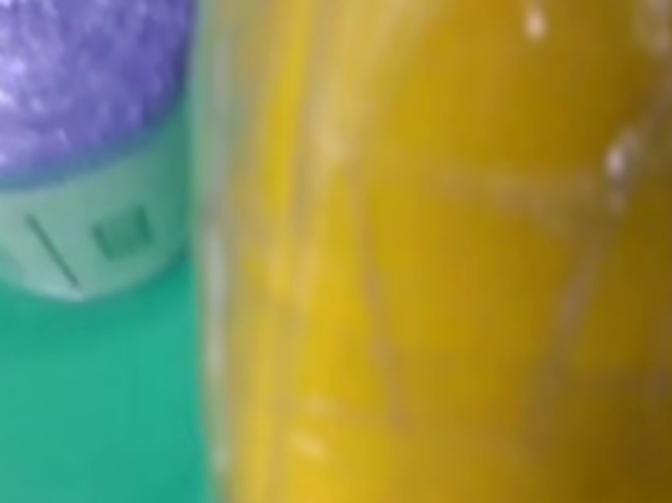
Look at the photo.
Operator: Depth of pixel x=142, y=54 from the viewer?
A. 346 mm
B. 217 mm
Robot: B. 217 mm
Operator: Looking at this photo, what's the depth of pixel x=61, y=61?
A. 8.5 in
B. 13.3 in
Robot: A. 8.5 in
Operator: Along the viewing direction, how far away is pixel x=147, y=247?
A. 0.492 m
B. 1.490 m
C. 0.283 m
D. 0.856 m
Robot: C. 0.283 m
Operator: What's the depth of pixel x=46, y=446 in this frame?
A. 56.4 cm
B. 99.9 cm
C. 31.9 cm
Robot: C. 31.9 cm
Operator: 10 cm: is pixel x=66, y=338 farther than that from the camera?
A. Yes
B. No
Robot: A. Yes
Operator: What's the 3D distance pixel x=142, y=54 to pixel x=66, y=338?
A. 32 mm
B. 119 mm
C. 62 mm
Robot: B. 119 mm
